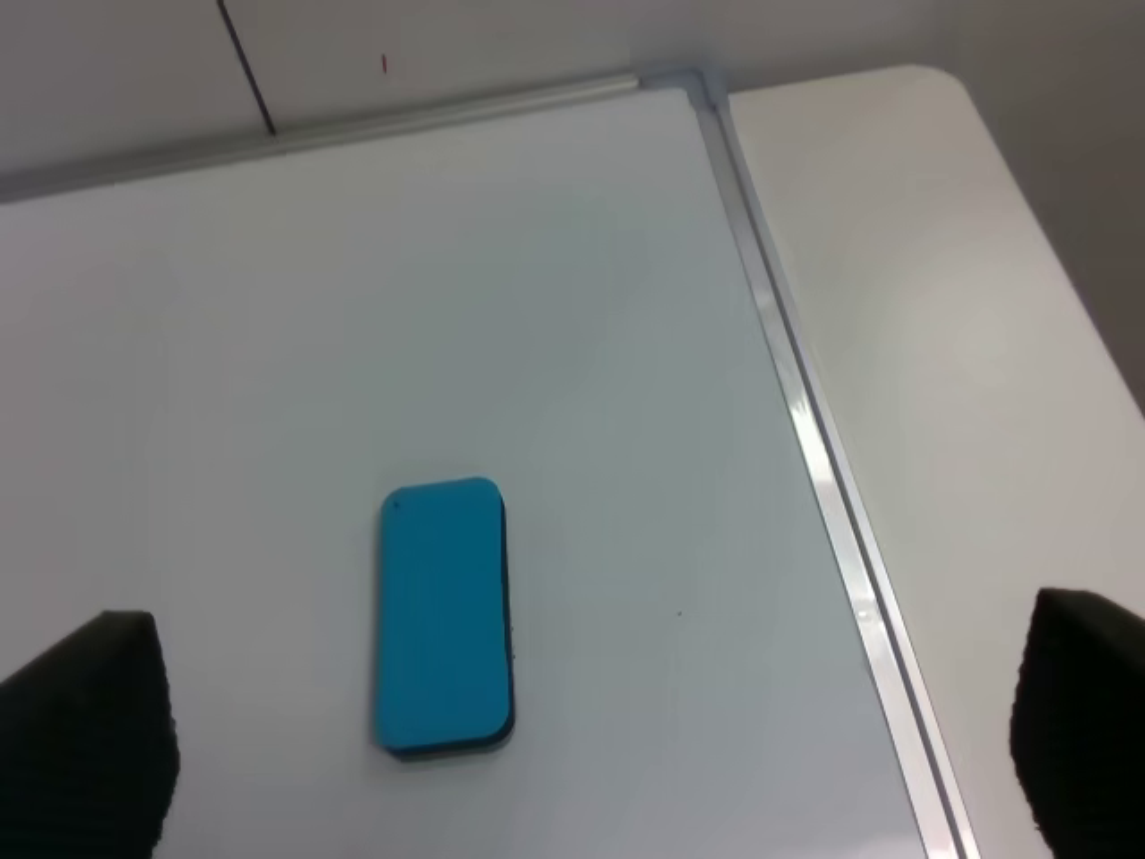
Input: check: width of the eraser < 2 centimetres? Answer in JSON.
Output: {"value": false}
